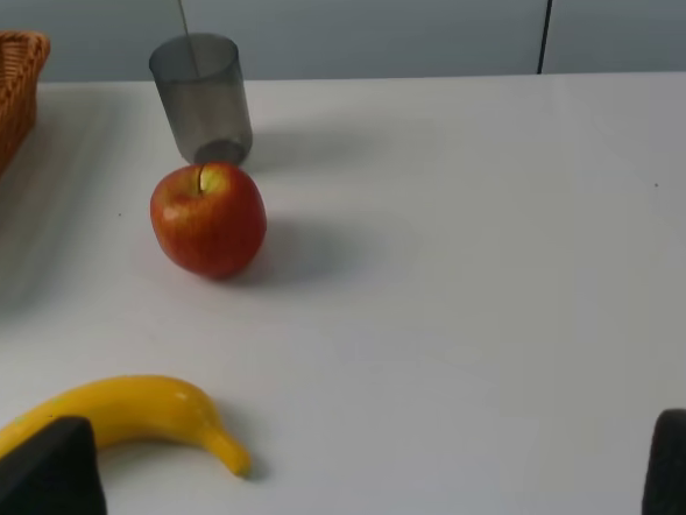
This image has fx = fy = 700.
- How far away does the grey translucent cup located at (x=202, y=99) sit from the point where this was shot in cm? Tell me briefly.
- Looks like 54.6cm.
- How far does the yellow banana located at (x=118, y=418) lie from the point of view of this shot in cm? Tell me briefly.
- 39.6cm or so.
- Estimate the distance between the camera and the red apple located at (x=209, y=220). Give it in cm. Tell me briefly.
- Estimated at 46.2cm.
